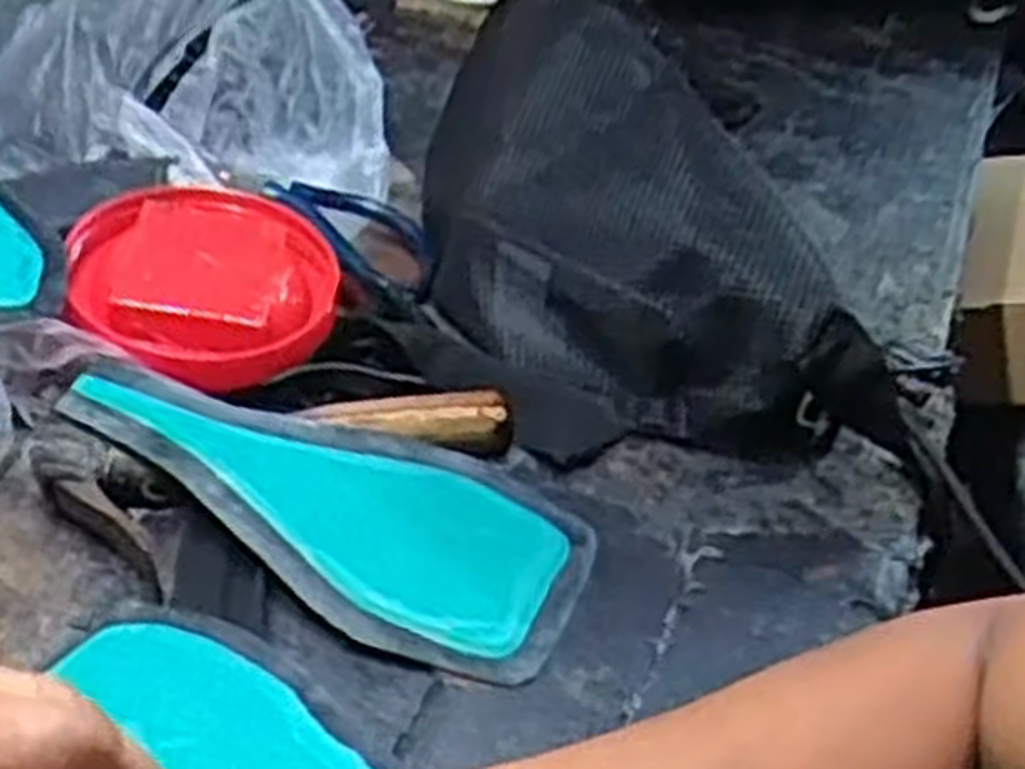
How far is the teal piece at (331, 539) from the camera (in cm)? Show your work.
Edge pixels: (56, 410), (591, 572)
Real span ≈ 21.8 cm
Span in the image = sqrt((591 - 56)^2 + (572 - 410)^2) = 559 px
Focal length ≈ 1300 px
Depth = focal length * real span / span in the image = 1300 * 21.8 / 559 = 50.7 cm
